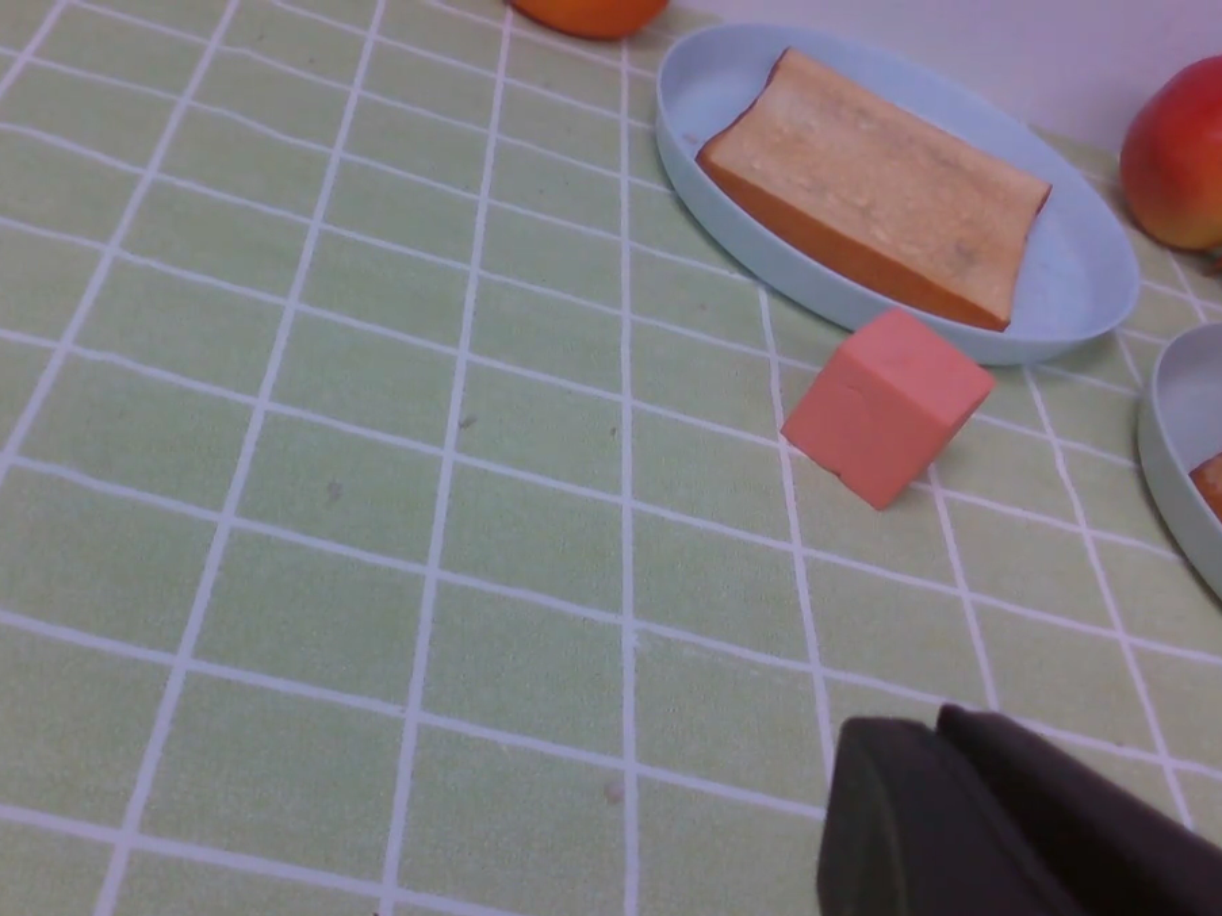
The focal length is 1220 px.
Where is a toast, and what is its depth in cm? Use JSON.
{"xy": [903, 207], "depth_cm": 41.9}
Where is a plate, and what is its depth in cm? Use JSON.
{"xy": [1077, 288], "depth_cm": 44.0}
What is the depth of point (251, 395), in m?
0.294
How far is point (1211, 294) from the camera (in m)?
0.488
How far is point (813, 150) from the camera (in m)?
0.429
